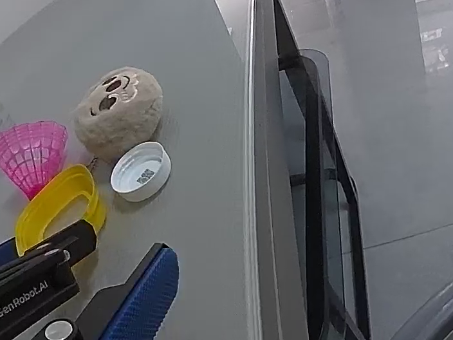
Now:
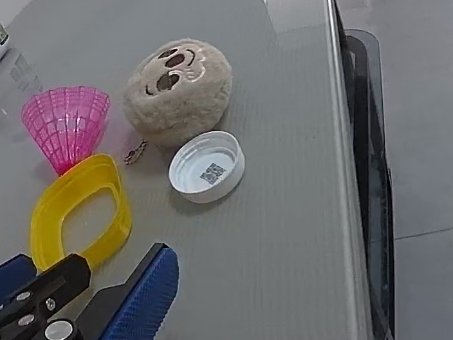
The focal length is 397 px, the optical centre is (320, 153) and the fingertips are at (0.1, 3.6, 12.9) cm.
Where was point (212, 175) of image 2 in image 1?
[145, 178]
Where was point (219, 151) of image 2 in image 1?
[152, 159]
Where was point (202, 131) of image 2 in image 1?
[136, 142]
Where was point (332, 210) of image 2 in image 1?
[238, 197]
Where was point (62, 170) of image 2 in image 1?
[33, 193]
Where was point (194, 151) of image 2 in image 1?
[132, 160]
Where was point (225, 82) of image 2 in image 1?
[154, 100]
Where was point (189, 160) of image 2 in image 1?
[128, 167]
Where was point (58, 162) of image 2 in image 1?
[28, 187]
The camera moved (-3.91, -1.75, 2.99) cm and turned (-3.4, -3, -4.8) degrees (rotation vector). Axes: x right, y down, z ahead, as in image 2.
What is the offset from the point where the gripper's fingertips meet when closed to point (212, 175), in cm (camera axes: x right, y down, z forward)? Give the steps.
In image 1: (145, 178)
Lens distortion: too large to triangulate
Depth ≈ 20.3 cm
Right of the camera = (x - centre x) * depth / focal length = (212 - 320) * 20.3 / 397 = -5.5 cm
Down from the camera = (y - centre y) * depth / focal length = (175 - 153) * 20.3 / 397 = 1.1 cm
From the fingertips = (right, down, depth) - fingertips = (-5.5, 1.1, 20.3) - (0.1, 3.6, 12.9) = (-5.6, -2.5, 7.4) cm
Between the fingers? no
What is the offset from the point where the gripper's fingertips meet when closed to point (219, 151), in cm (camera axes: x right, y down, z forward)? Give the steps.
In image 1: (152, 159)
Lens distortion: too large to triangulate
Depth ≈ 20.8 cm
Right of the camera = (x - centre x) * depth / focal length = (219 - 320) * 20.8 / 397 = -5.3 cm
Down from the camera = (y - centre y) * depth / focal length = (151 - 153) * 20.8 / 397 = -0.1 cm
From the fingertips = (right, down, depth) - fingertips = (-5.3, -0.1, 20.8) - (0.1, 3.6, 12.9) = (-5.4, -3.7, 7.9) cm
Between the fingers? no
